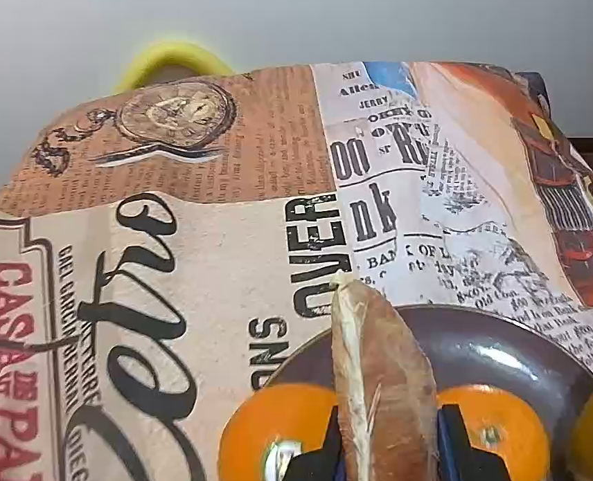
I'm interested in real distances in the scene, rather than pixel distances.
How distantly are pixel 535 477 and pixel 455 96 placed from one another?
0.400 m

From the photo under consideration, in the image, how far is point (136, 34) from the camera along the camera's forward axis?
1013 mm

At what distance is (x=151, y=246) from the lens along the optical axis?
29.5 cm

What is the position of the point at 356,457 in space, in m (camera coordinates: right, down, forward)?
(0.011, 0.045, 0.079)

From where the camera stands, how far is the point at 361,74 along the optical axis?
47.6 centimetres

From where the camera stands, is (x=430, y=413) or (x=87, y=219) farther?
(x=87, y=219)

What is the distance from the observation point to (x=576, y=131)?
1.539m

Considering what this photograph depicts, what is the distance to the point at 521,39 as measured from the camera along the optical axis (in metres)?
1.226

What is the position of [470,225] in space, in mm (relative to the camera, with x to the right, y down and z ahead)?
(129, -14, 300)

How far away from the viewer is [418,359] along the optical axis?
101mm

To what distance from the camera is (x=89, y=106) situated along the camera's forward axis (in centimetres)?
43.1

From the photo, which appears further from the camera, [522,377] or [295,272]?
[295,272]

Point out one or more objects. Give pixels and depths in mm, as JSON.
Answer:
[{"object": "dark plate", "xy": [509, 349], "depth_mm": 204}, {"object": "brown fruit wedge", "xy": [384, 459], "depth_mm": 78}, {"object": "newspaper-print cloth", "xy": [176, 252], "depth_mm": 299}]

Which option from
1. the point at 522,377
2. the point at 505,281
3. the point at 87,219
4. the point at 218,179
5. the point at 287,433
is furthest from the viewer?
the point at 218,179

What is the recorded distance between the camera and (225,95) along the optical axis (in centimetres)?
46.0

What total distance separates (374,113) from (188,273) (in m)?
0.248

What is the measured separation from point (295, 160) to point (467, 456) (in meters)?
0.327

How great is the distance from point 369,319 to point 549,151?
0.383 m
